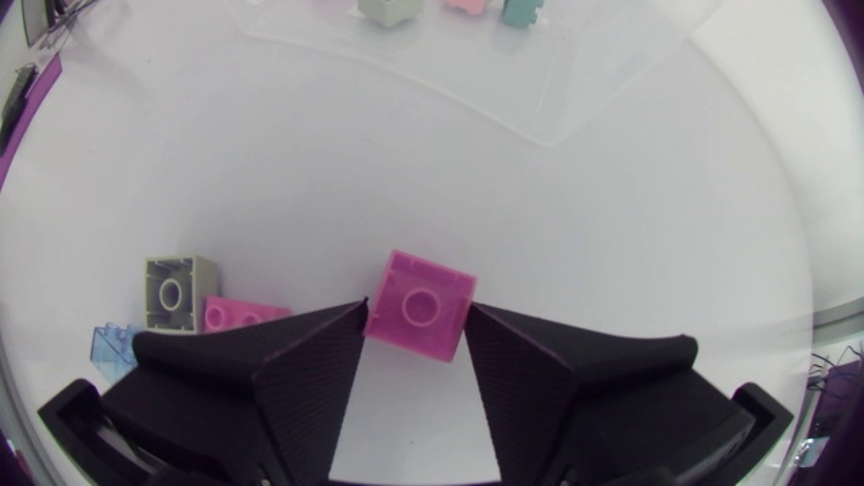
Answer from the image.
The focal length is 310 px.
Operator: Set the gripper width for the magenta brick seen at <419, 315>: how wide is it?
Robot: About 0.037 meters.
